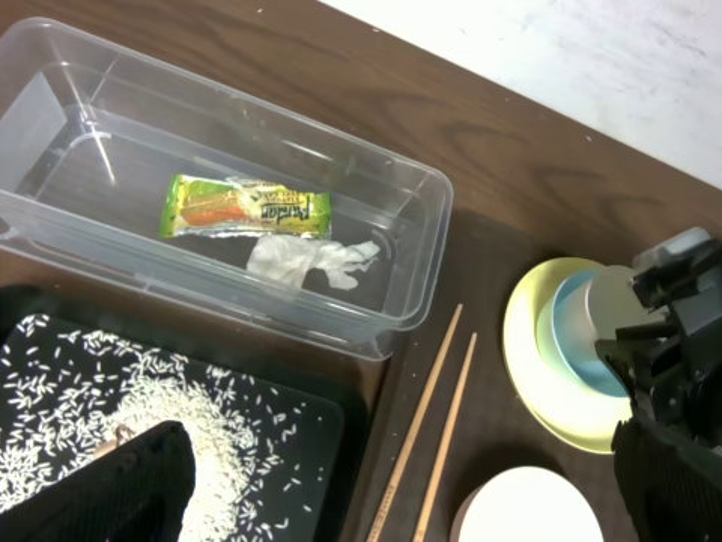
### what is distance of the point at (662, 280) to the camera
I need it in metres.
0.259m or so.

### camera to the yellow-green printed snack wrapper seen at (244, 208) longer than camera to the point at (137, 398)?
Yes

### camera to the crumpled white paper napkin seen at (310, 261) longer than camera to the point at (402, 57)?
No

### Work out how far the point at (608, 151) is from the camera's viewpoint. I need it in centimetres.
Estimated at 57.3cm.

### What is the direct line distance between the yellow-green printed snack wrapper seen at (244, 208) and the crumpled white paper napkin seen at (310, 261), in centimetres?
They're about 7.5cm apart.

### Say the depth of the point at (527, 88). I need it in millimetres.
I'd estimate 563mm.

